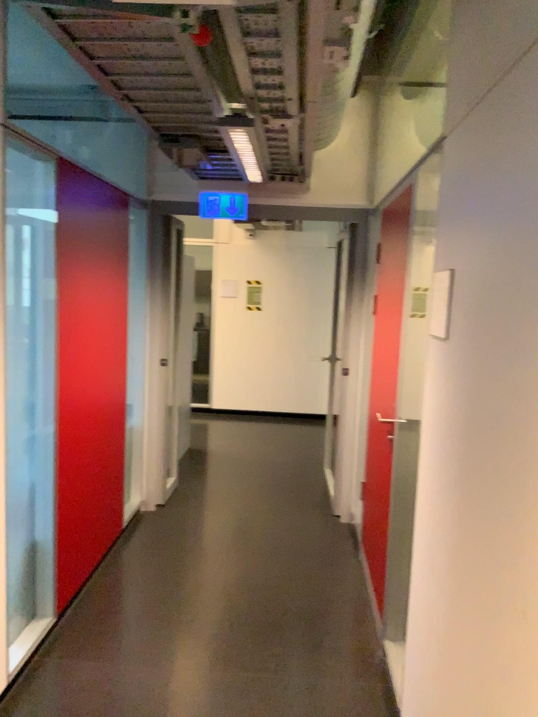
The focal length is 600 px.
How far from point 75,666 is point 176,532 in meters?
1.41

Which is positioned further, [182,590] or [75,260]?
[182,590]

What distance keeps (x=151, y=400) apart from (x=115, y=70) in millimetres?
2499

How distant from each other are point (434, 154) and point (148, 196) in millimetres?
2194

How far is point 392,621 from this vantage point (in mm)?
2629

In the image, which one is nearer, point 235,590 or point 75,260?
point 75,260

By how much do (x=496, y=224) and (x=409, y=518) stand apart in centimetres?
156

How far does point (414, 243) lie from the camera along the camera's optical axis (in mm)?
2514

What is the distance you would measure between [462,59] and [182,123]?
133cm

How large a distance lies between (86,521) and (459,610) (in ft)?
6.99

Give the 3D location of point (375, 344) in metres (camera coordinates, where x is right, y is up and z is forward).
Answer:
(0.66, 0.04, 3.70)

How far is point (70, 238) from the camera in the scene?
8.96 ft

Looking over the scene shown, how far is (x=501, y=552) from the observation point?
1219 mm

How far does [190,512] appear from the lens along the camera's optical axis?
426cm

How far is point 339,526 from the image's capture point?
407cm

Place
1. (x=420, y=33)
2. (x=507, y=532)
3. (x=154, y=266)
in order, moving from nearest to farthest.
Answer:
(x=507, y=532) → (x=420, y=33) → (x=154, y=266)

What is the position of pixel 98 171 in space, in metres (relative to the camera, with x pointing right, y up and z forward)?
(-1.03, 1.10, 3.65)

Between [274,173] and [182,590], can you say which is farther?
[274,173]

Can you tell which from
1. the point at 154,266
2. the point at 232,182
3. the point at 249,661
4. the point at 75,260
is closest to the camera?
the point at 249,661

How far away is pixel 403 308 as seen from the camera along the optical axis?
8.44 feet

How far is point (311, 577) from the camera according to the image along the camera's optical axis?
3.36 metres

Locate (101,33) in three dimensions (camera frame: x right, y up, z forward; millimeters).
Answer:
(-469, 891, 1684)

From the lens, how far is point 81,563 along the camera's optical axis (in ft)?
9.92
